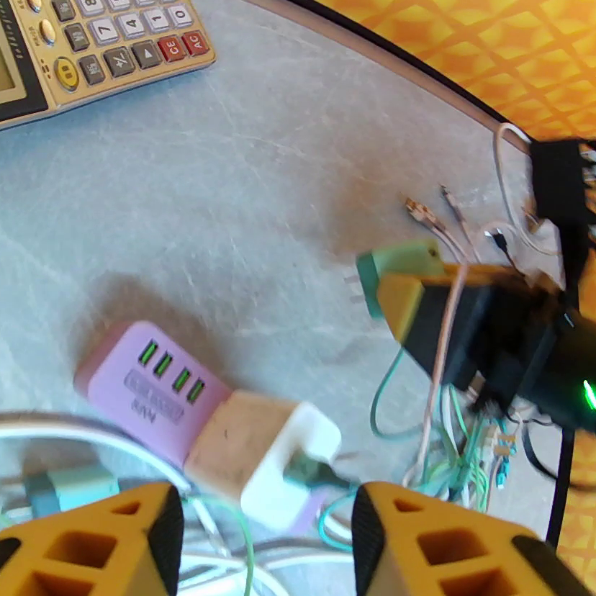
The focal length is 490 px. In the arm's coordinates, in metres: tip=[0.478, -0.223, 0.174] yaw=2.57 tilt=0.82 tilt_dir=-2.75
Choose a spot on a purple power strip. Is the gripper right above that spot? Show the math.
Purple power strip: at (143, 383)
Going straight down, the gripper lands at: (63, 395)
Offset right in the image: about 0.033 m
Offset up in the image: about 0.009 m
Image right, in the arm's axes = (cos(yaw), sin(yaw)) = (cos(2.57), sin(2.57)) = (-0.841, 0.541)
Image up, in the arm's axes = (-sin(yaw), cos(yaw)) = (-0.541, -0.841)
Move = offset right * image right + offset up * image up = 0.033 * (-0.841, 0.541) + 0.009 * (-0.541, -0.841) = (-0.033, 0.010) m
Target = tip + move = (0.478, -0.223) + (-0.033, 0.010) = (0.445, -0.213) m
Length of the move = sqrt((-0.033)^2 + 0.010^2) = 0.034 m
Lined up (within 0.02 m)? 0.034 >= 0.02, so no
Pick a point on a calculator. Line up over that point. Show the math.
Calculator: at (38, 20)
Going straight down, the gripper lands at: (63, 395)
Offset right in the image: about -0.039 m
Offset up in the image: about 0.190 m
Image right, in the arm's axes = (cos(yaw), sin(yaw)) = (cos(2.57), sin(2.57)) = (-0.841, 0.541)
Image up, in the arm's axes = (-sin(yaw), cos(yaw)) = (-0.541, -0.841)
Move = offset right * image right + offset up * image up = -0.039 * (-0.841, 0.541) + 0.190 * (-0.541, -0.841) = (-0.070, -0.181) m
Target = tip + move = (0.478, -0.223) + (-0.070, -0.181) = (0.408, -0.404) m
Length of the move = sqrt((-0.070)^2 + (-0.181)^2) = 0.194 m
Already lined up (within 0.02 m)? 0.194 >= 0.02, so no
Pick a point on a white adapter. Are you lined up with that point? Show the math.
White adapter: at (242, 452)
Going straight down, the gripper lands at: (63, 395)
Offset right in the image: about 0.062 m
Offset up in the image: about -0.019 m
Image right, in the arm's axes = (cos(yaw), sin(yaw)) = (cos(2.57), sin(2.57)) = (-0.841, 0.541)
Image up, in the arm's axes = (-sin(yaw), cos(yaw)) = (-0.541, -0.841)
Move = offset right * image right + offset up * image up = 0.062 * (-0.841, 0.541) + (-0.019) * (-0.541, -0.841) = (-0.042, 0.050) m
Target = tip + move = (0.478, -0.223) + (-0.042, 0.050) = (0.436, -0.173) m
Length of the move = sqrt((-0.042)^2 + 0.050^2) = 0.065 m
Lined up (within 0.02 m)? 0.065 >= 0.02, so no
